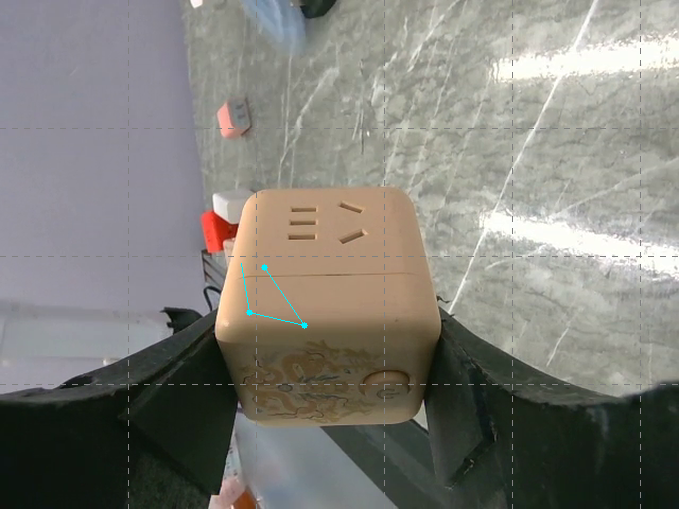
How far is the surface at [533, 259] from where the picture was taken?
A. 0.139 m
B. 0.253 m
B
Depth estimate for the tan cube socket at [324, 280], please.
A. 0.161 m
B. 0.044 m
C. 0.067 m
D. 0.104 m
D
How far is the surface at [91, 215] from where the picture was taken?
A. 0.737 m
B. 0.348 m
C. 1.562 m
A
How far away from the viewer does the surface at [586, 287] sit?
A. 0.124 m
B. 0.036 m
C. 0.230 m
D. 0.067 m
C
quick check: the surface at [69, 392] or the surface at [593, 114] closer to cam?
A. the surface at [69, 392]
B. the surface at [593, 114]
A
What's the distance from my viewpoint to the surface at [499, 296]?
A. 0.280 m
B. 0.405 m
A
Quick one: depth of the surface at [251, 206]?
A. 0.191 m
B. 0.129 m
B
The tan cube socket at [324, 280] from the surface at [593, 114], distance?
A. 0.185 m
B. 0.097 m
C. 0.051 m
A
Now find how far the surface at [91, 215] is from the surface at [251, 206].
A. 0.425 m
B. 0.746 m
B
